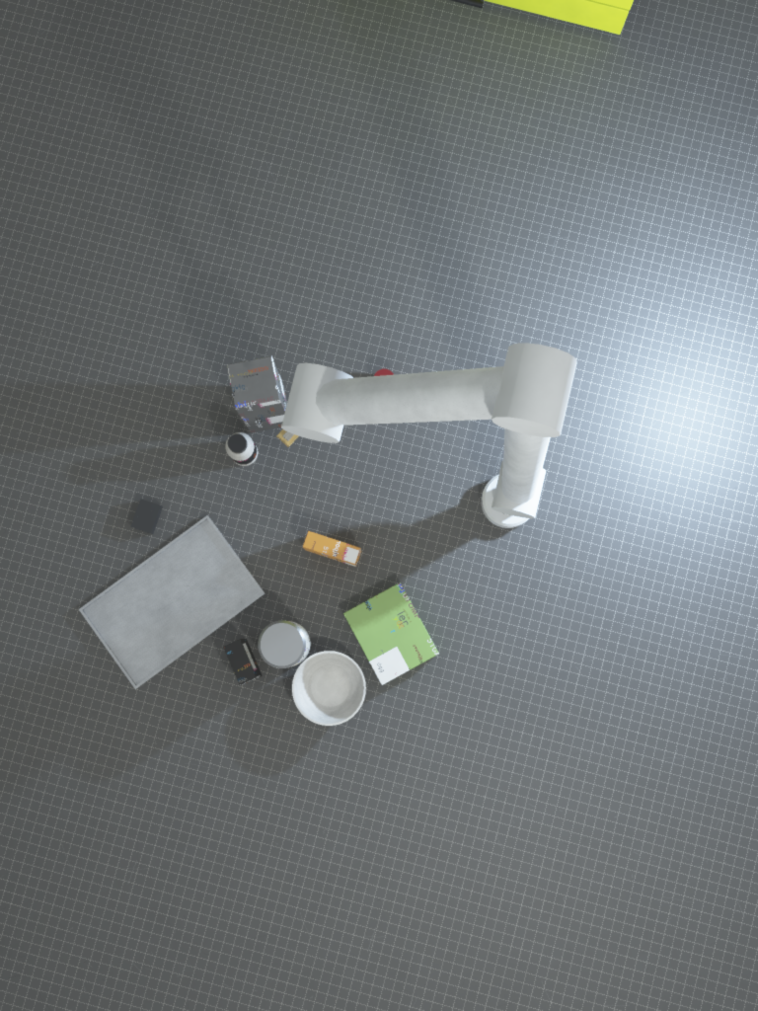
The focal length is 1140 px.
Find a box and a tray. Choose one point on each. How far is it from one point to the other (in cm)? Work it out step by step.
Box: at (332, 548), depth ≈ 181.1 cm
Tray: at (172, 601), depth ≈ 186.6 cm
Gap in the image plane ≈ 28.0 cm
Depth gap = 186.6 − 181.1 = 5.5 cm
Straight-line distance = √(gap in the image plane² + depth gap²) = √(28.0² + 5.5²) = 28.5 cm
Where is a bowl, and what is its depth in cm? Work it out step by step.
Position in the image: (329, 688)
Opposite edges: (313, 656), (345, 721)
Span in pixels = √((345 − 313)² + (721 − 656)²) = 72 px
True span ≈ 11.6 cm
Depth = focal length × true span ÷ span in pixels = 1140 × 11.6 ÷ 72 = 183.7 cm
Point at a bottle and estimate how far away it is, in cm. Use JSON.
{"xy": [241, 448], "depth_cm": 180.1}
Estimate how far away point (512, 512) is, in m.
1.726
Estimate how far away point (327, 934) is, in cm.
180.7
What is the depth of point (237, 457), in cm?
182.4
